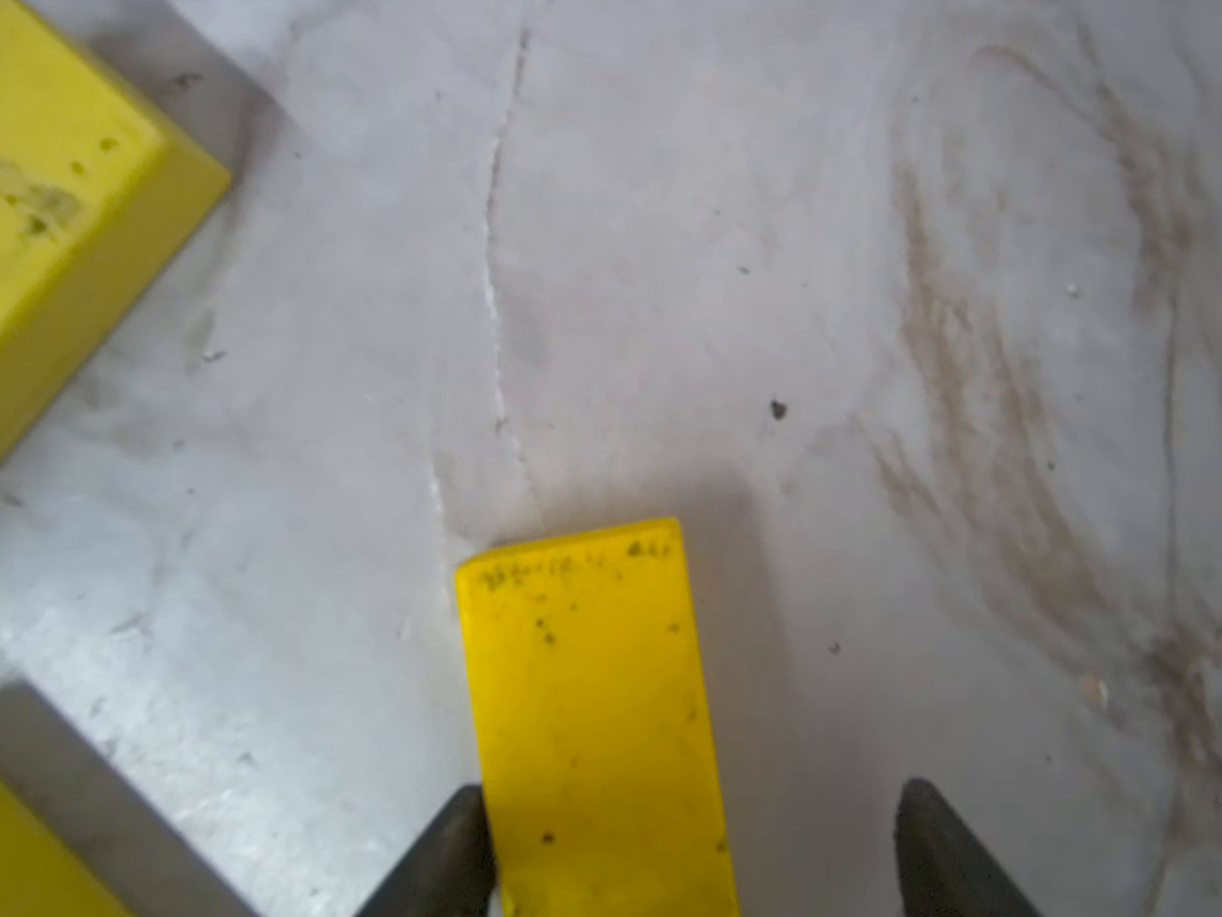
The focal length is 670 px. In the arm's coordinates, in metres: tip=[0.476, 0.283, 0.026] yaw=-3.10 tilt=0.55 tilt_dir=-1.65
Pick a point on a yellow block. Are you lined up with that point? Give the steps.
Yellow block: at (599, 726)
Where the gripper would land: (703, 823)
Gap right in the image ≈ -0.014 m
Gap up in the image ≈ 0.017 m
Image right, in the arm's axes = (cos(yaw), sin(yaw)) = (cos(-3.10), sin(-3.10)) = (-0.999, -0.042)
Image up, in the arm's axes = (-sin(yaw), cos(yaw)) = (0.042, -0.999)
Move = gap right × image right + gap up × image up = -0.014 × (-0.999, -0.042) + 0.017 × (0.042, -0.999) = (0.015, -0.016) m
Target = tip + move = (0.476, 0.283) + (0.015, -0.016) = (0.491, 0.267) m
Distance to move = √(0.015² + (-0.016)²) = 0.022 m
Lined up (within 0.02 m)? 0.022 ≥ 0.02, so no
